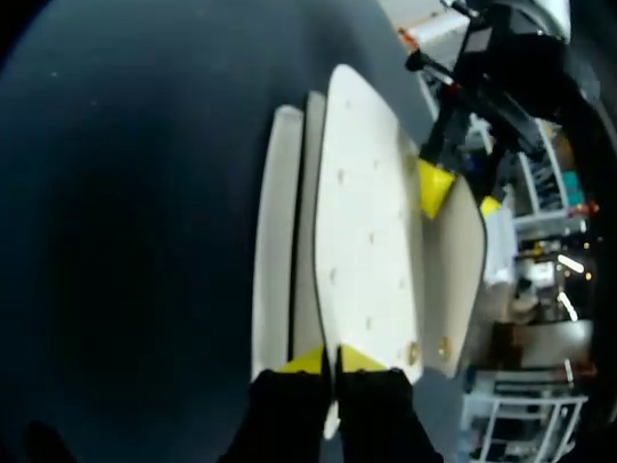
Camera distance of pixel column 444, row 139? The depth is 14.6 centimeters.
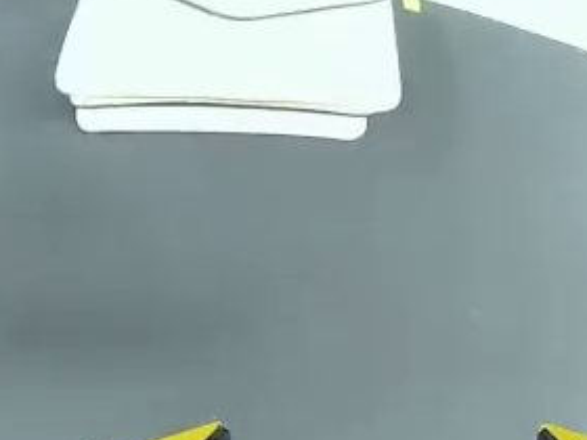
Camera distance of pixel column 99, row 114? The depth is 27.5 centimeters.
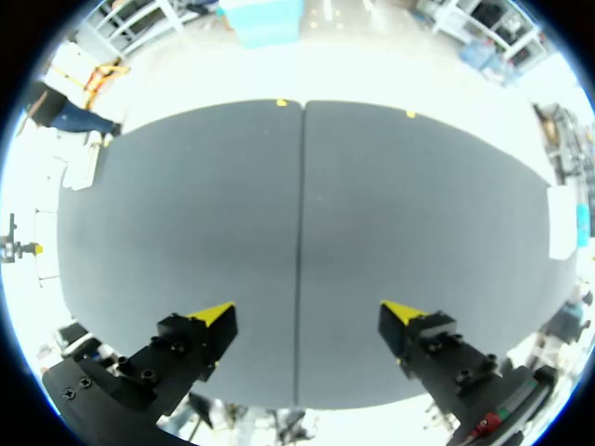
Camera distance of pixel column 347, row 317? The depth is 31.6 centimeters.
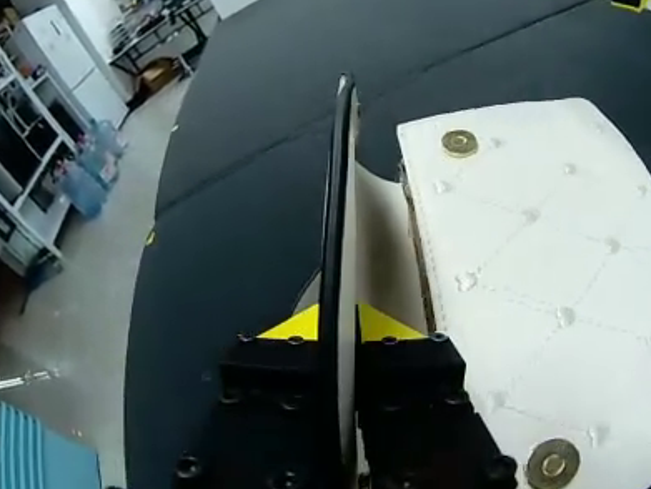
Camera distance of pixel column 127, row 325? The depth is 160.0 centimeters.
